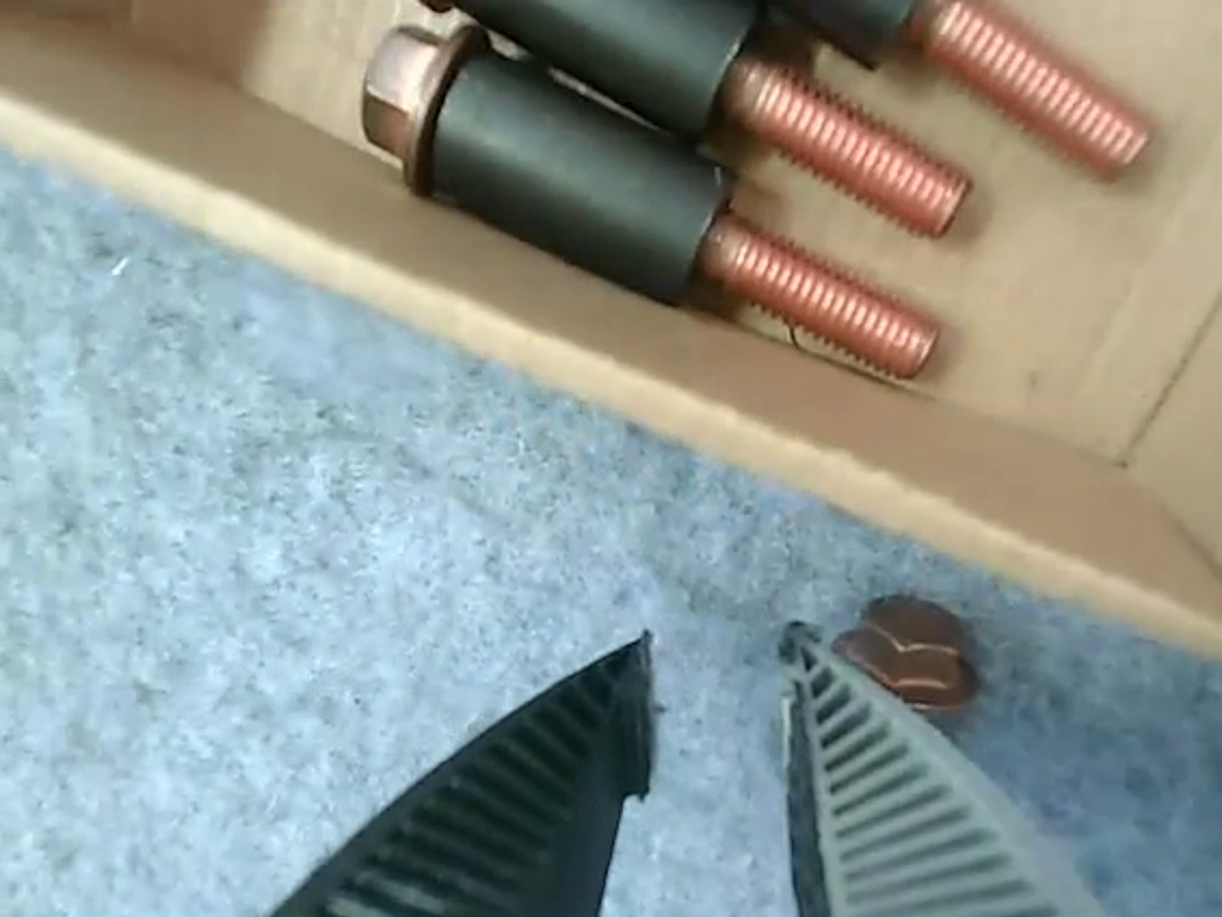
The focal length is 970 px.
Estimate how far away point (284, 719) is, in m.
0.16
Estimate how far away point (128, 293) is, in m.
0.15
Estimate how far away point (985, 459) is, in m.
0.11
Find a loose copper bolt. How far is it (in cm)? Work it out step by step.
Location: (907, 647)
Endpoints: (864, 611), (976, 690)
Size in pixels = √((976 − 864)² + (690 − 611)²) = 137 px
Physical size ≈ 1.8 cm
Distance = focal length × physical size ÷ size in pixels = 970 × 1.8 ÷ 137 = 12.7 cm
